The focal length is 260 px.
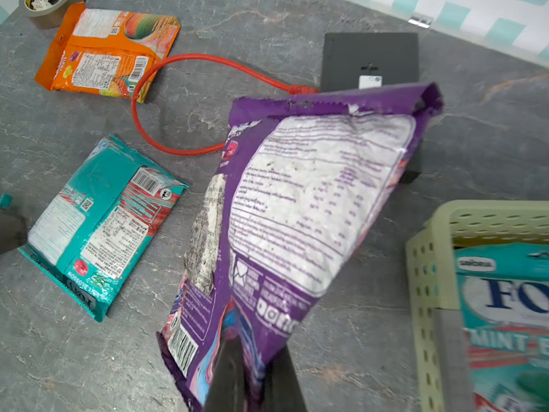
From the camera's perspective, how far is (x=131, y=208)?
271 millimetres

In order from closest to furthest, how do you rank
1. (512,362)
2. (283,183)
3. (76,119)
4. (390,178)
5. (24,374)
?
(390,178) < (283,183) < (512,362) < (24,374) < (76,119)

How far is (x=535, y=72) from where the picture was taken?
1.040ft

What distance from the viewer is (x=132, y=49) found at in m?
0.34

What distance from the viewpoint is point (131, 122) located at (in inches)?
12.95

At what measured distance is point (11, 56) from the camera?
38.3 cm

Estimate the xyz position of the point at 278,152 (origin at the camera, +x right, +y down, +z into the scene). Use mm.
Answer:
(1, -20, 109)

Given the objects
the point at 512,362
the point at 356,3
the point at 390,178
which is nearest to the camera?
the point at 390,178

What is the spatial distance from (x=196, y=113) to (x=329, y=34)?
7.11 inches

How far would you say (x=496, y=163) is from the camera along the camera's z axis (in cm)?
28.6

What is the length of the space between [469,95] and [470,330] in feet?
0.78

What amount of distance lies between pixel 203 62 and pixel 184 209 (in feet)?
0.64

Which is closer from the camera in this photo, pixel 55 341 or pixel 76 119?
pixel 55 341

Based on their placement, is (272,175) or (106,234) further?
(106,234)

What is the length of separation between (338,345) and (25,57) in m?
0.57

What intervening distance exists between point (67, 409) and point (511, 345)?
367mm

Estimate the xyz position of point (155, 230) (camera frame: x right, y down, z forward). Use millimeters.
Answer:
(-129, 25, 273)

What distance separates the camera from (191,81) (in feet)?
1.13

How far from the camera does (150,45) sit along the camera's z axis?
345 mm

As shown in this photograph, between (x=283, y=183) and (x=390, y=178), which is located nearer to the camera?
(x=390, y=178)

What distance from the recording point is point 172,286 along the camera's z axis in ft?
0.86

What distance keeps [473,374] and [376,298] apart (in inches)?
3.12

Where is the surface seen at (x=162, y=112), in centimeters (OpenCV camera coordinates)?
(-14.5, -11.2, 33.1)
